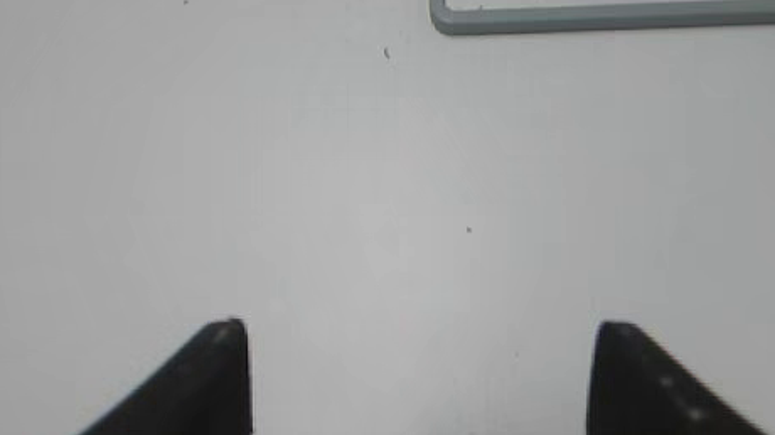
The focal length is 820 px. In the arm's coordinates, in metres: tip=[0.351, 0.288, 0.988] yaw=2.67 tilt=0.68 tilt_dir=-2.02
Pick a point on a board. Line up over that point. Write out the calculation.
Board: at (669, 12)
Going straight down, the gripper lands at: (418, 419)
Gap right in the picture: about 0.117 m
Gap up in the picture: about 0.183 m
Picture right, in the arm's axes = (cos(yaw), sin(yaw)) = (cos(2.67), sin(2.67)) = (-0.891, 0.454)
Picture up, in the arm's axes = (-sin(yaw), cos(yaw)) = (-0.454, -0.891)
Move = gap right * picture right + gap up * picture up = 0.117 * (-0.891, 0.454) + 0.183 * (-0.454, -0.891) = (-0.187, -0.110) m
Goal = tip + move = (0.351, 0.288) + (-0.187, -0.110) = (0.164, 0.178) m
Distance to move = sqrt((-0.187)^2 + (-0.110)^2) = 0.217 m
Lined up before the move (within 0.02 m)? 0.217 >= 0.02, so no
